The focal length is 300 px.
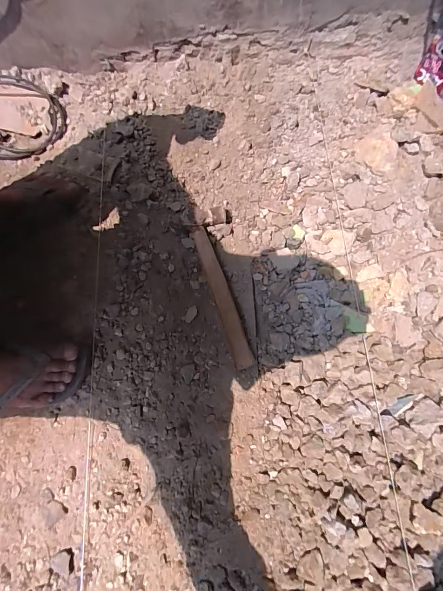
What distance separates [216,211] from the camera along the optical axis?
578 mm

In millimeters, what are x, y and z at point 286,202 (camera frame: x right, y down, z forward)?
(140, -200, 651)

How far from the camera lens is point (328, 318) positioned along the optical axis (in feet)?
1.840

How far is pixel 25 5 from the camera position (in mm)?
580

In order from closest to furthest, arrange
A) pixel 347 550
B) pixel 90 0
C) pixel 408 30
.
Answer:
pixel 347 550
pixel 90 0
pixel 408 30

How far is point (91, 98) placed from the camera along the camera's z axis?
0.686m

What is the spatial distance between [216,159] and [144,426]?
1.812ft

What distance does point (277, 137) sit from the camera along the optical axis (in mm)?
671

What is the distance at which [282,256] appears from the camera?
1.929ft

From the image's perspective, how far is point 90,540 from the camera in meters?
0.458

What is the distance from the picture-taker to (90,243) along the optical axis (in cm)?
59.0

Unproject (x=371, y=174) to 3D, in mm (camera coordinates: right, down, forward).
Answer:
(306, -247, 619)

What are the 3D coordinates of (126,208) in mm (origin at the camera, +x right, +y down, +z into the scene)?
(-193, -177, 612)

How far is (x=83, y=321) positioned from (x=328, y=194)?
21.42 inches

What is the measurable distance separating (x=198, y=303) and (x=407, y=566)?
51.0cm

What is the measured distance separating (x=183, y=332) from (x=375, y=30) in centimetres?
76.2

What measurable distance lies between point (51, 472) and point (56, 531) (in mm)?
81

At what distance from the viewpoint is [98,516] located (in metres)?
0.464

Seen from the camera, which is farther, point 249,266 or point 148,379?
point 249,266

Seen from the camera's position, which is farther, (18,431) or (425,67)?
(425,67)

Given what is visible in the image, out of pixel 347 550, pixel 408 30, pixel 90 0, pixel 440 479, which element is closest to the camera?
pixel 347 550

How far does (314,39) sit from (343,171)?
1.015 feet

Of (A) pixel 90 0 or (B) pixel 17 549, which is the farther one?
(A) pixel 90 0
